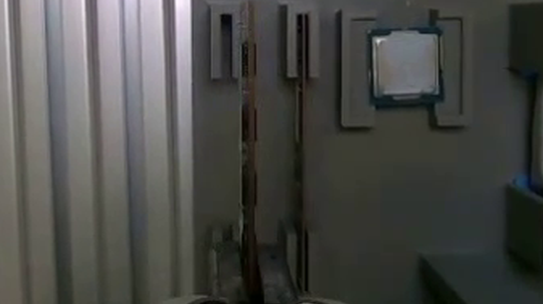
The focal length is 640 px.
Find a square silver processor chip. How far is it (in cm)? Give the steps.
Pixel: (405, 55)
Endpoints: (406, 31), (406, 102)
Size in pixels = 102 - 31 = 71 px
Physical size ≈ 3.5 cm
Distance from the camera = focal length * physical size / size in pixels = 640 * 3.5 / 71 = 31.5 cm
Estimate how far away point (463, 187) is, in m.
0.324
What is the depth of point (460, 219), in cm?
32.5
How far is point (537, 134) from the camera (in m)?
0.313
